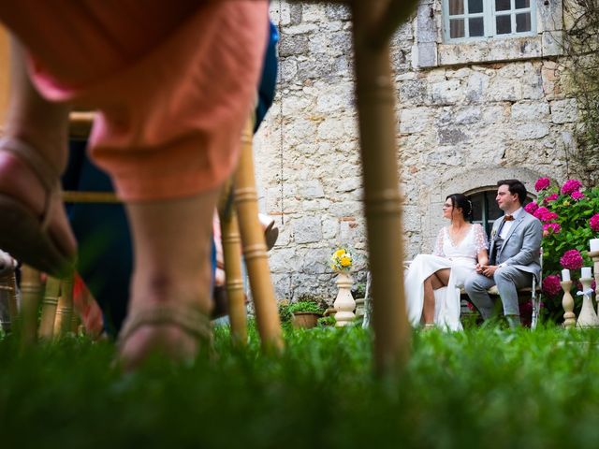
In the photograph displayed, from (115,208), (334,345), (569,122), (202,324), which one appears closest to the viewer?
(202,324)

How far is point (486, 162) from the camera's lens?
918 cm

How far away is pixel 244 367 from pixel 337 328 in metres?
2.06

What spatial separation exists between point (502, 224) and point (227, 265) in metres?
6.43

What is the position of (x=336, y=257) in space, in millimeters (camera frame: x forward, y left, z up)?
(8383, -352, -316)

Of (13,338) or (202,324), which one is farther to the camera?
(13,338)

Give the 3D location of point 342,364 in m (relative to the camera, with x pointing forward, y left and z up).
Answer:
(1.43, -0.07, -0.23)

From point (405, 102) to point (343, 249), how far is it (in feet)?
6.25

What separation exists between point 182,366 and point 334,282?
27.3 feet

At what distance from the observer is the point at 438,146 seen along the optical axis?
366 inches

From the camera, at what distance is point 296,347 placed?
1.99m

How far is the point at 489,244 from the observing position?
829 cm

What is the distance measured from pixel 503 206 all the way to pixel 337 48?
2796mm

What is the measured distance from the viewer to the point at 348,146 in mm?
9547

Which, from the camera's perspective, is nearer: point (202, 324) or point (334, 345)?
point (202, 324)

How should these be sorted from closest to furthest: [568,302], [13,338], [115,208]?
[13,338]
[115,208]
[568,302]

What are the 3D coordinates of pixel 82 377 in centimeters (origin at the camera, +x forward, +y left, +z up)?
(105, 26, -18)

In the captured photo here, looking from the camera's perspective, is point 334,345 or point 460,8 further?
point 460,8

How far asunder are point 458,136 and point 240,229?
7.64 meters

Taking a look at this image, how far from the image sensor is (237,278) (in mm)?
2039

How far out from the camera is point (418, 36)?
9398 mm

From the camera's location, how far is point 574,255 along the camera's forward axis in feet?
25.4

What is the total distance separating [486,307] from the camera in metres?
7.82
